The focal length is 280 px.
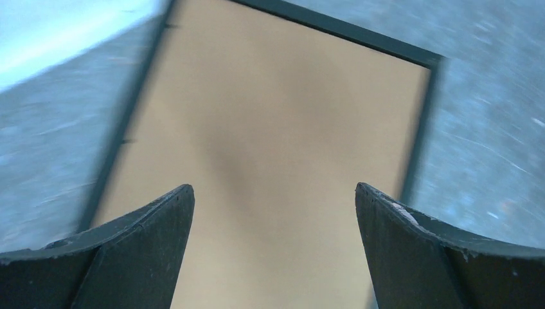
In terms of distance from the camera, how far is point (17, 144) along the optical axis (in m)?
0.305

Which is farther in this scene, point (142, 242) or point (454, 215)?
point (454, 215)

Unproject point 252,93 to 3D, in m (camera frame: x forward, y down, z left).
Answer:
(0.313, -0.069, 0.028)

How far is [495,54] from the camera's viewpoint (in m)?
0.367

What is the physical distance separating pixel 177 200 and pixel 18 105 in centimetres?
31.6

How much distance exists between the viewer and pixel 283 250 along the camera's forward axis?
0.984ft

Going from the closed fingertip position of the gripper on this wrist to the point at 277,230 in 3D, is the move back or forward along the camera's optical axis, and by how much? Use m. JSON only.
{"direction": "forward", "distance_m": 0.152}

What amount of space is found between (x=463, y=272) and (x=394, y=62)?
1.051 feet

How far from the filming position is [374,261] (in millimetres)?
119

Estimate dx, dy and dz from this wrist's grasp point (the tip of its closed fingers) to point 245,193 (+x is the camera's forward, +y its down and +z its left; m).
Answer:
(0.153, 0.023, 0.032)

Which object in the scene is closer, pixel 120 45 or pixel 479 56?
pixel 120 45

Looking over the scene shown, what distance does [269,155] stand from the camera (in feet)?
1.009

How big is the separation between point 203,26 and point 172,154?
0.489 ft

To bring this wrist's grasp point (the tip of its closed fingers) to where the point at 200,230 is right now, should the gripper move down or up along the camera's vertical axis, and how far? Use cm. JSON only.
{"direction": "down", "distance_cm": 6.1}

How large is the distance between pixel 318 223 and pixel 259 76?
0.577 ft

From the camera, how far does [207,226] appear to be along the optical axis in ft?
0.968

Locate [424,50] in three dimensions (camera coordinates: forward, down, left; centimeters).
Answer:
(33.6, -12.7, -18.0)

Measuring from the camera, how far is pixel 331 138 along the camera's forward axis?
31.6 cm

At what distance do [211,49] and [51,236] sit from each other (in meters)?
0.269

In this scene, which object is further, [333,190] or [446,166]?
[446,166]

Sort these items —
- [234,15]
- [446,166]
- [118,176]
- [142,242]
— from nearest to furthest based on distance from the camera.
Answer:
[142,242]
[118,176]
[234,15]
[446,166]

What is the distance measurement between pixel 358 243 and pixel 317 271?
5.5 cm

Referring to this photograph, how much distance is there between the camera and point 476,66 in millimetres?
363

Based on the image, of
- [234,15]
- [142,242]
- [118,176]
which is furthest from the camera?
[234,15]

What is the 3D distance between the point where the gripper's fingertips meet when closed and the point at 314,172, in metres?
0.167

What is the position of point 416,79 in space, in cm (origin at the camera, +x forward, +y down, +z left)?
(33.5, -9.2, -16.9)

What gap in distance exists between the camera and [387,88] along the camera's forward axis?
12.95 inches
